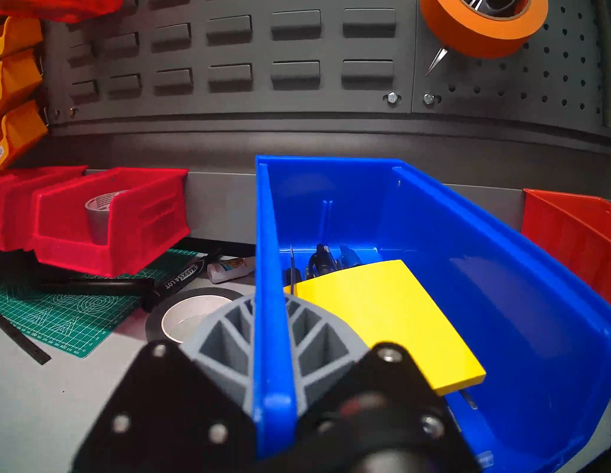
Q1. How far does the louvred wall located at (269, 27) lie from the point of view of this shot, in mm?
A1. 270

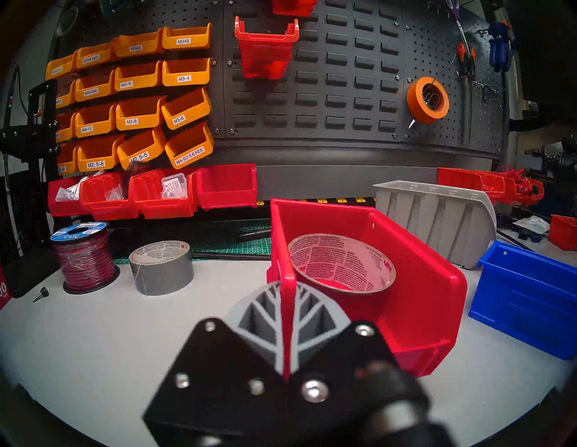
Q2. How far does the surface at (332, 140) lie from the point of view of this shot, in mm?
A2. 542

